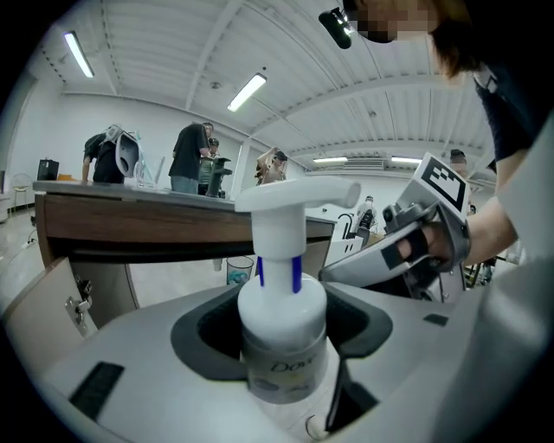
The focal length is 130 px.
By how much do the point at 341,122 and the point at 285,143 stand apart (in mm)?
2051

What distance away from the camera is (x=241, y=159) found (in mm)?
3694

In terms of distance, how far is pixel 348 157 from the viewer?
3627 mm

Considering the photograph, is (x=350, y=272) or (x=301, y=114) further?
(x=301, y=114)

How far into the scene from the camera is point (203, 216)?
0.564ft

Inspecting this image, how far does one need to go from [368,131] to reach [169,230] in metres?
3.655

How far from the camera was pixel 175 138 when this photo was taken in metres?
2.349

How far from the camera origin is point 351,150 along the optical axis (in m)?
3.127

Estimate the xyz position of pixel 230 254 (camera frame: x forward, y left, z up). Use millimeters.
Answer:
(231, 90, -63)

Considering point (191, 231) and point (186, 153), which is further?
point (186, 153)

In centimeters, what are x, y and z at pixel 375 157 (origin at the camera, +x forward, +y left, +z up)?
(305.5, -275.5, 184.8)

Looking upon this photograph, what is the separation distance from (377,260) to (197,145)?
1.667 metres

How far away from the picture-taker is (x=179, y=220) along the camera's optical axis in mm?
149

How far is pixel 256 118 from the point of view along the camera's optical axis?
278.6cm

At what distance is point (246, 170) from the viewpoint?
12.881 ft

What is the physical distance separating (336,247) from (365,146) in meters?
3.016

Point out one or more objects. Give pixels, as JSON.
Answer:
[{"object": "bottle", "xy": [280, 324]}]

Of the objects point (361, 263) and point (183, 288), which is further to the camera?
point (183, 288)
